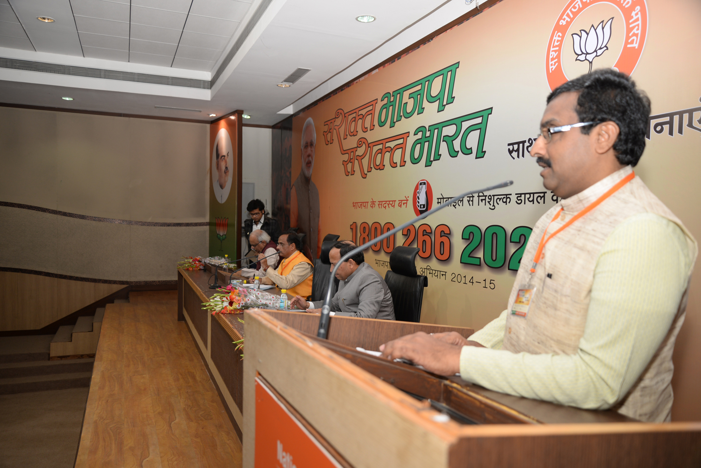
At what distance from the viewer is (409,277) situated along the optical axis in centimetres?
281

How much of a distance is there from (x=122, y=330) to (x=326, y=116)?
10.7 ft

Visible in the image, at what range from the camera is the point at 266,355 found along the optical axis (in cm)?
103

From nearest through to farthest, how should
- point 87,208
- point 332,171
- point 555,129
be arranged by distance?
point 555,129 → point 332,171 → point 87,208

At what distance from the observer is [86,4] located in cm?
387

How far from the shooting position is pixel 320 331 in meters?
1.19

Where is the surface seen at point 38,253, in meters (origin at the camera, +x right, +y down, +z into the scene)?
(-4.61, 0.29, 6.62)

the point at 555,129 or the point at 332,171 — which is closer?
the point at 555,129

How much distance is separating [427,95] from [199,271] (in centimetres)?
359

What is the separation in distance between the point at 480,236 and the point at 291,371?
207 cm

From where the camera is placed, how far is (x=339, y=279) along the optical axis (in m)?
3.42

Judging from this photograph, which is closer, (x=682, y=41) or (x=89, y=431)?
(x=682, y=41)

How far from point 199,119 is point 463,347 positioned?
7.16 meters

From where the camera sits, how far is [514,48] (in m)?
2.50

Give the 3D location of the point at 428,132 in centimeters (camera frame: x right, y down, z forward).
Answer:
(56, -73, 323)

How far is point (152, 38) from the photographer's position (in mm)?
4625

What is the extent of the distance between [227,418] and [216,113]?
16.4ft

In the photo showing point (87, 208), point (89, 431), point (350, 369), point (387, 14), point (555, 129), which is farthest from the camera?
point (87, 208)

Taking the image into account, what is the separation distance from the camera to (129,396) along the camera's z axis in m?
3.23

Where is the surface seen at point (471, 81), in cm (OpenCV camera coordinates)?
(76, -96, 282)

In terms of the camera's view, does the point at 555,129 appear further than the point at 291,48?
No

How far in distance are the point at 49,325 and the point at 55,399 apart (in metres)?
2.38

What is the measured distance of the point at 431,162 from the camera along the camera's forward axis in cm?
319
